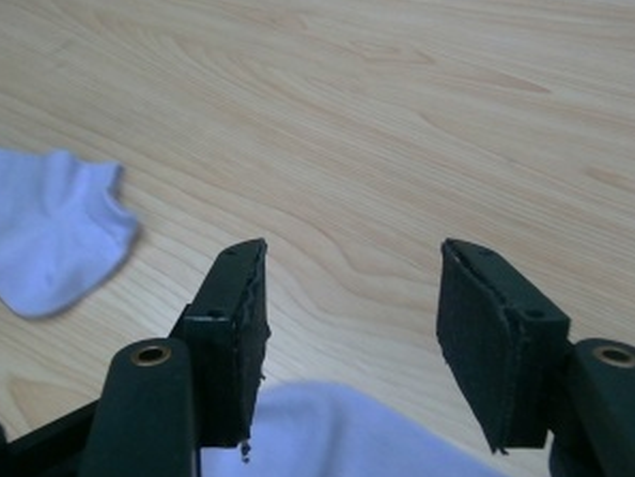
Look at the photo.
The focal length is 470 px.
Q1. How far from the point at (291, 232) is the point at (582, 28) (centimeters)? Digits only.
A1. 23.8

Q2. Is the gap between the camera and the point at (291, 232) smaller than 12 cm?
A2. no

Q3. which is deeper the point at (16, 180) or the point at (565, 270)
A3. point at (16, 180)

